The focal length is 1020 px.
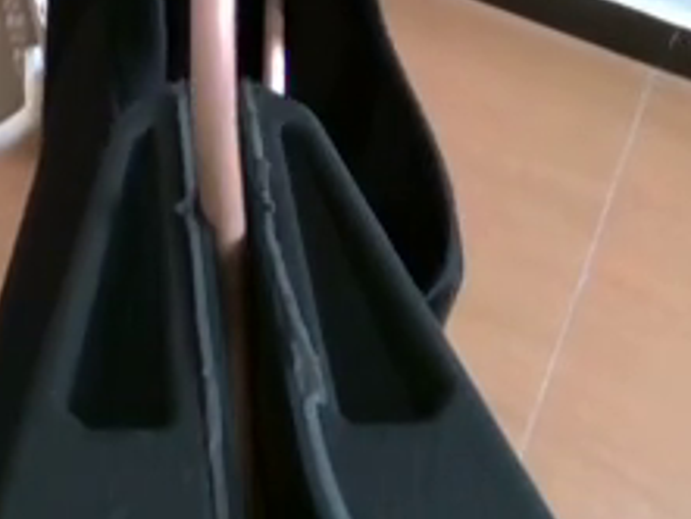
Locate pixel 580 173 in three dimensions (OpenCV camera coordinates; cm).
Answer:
(31.5, -12.3, 149.0)

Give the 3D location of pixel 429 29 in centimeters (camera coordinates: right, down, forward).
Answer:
(12.5, -35.6, 159.9)

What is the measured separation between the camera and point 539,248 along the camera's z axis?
56.02 inches

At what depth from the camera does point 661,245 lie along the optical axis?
1.443m

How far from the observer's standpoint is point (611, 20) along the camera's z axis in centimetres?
154.7

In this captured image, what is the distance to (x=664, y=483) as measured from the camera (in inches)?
50.13

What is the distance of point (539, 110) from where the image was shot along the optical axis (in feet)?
5.058

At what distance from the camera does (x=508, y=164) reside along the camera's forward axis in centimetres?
148.7

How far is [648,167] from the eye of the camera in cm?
150.8

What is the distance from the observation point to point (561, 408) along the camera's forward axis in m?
1.307

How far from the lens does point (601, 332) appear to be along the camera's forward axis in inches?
53.82
